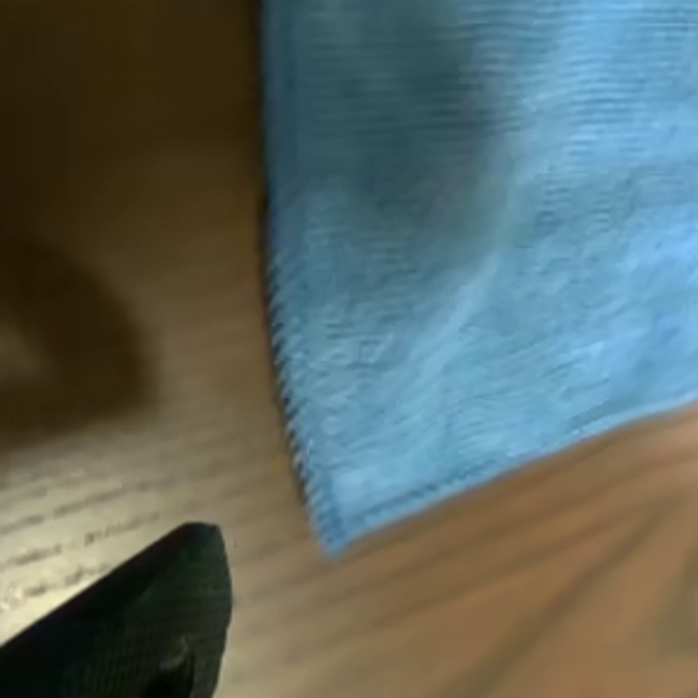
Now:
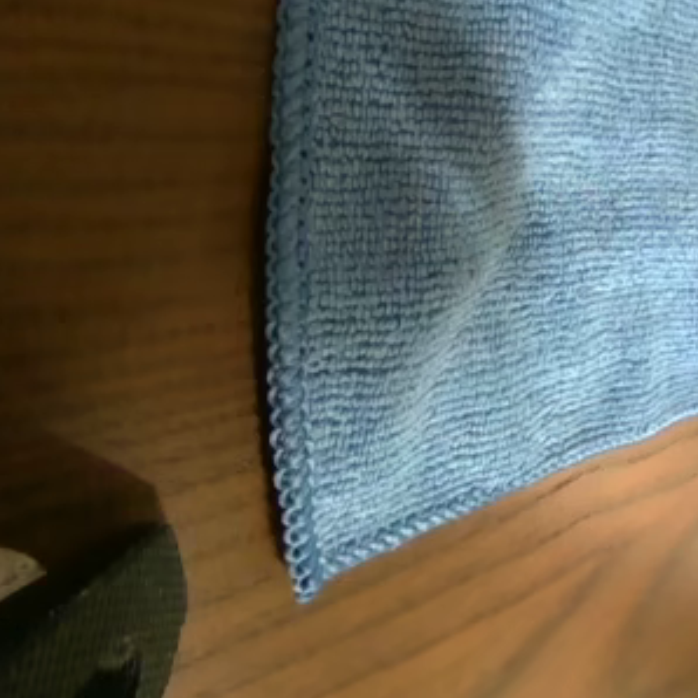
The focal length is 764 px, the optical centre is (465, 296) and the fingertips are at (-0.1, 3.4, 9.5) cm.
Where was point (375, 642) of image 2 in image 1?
[415, 585]
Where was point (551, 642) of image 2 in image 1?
[599, 586]
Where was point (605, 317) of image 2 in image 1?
[630, 292]
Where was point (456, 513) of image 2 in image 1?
[481, 478]
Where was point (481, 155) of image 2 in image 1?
[473, 163]
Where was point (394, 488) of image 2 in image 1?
[414, 461]
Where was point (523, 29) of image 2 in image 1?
[504, 43]
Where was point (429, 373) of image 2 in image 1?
[438, 361]
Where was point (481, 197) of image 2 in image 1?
[477, 203]
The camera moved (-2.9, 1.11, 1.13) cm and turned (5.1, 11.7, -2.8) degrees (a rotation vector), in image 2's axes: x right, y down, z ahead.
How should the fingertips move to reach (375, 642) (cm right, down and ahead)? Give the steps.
Match in image 1: (415, 585)
Lens distortion: small
With the camera's turn undone = (415, 585) rotated by (-5.1, -11.7, 2.8) degrees = (231, 672)
Disparity in x = 231 - 375 = -144 px
Pixels from centre = 231 - 465 = -234 px
Depth = (focal length * move right - pixels from centre * move ahead) / disparity = (764 * (-2.9) - (-234) * 1.13) / (-144) = (-2215.6 - (-264.42)) / (-144) = -1951.18 / (-144) = 13.5 cm
Right of the camera = (x - centre x) * depth / focal length = (375 - 465) * 13.5 / 764 = -1.6 cm
Down from the camera = (y - centre y) * depth / focal length = (642 - 296) * 13.5 / 764 = 6.1 cm
From the fingertips = (right, down, depth) - fingertips = (-1.6, 6.1, 13.5) - (-0.1, 3.4, 9.5) = (-1.5, 2.7, 4.0) cm
Between the fingers? no
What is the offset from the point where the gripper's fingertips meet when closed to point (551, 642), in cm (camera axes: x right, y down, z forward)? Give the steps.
Match in image 1: (599, 586)
Lens distortion: small
With the camera's turn undone = (599, 586) rotated by (-5.1, -11.7, 2.8) degrees = (427, 665)
Disparity in x = 427 - 551 = -124 px
Pixels from centre = 427 - 465 = -38 px
Depth = (focal length * move right - pixels from centre * move ahead) / disparity = (764 * (-2.9) - (-38) * 1.13) / (-124) = (-2215.6 - (-42.94)) / (-124) = -2172.66 / (-124) = 17.5 cm
Right of the camera = (x - centre x) * depth / focal length = (551 - 465) * 17.5 / 764 = 2.0 cm
Down from the camera = (y - centre y) * depth / focal length = (642 - 296) * 17.5 / 764 = 7.9 cm
From the fingertips = (right, down, depth) - fingertips = (2.0, 7.9, 17.5) - (-0.1, 3.4, 9.5) = (2.1, 4.5, 8.0) cm
Between the fingers? no
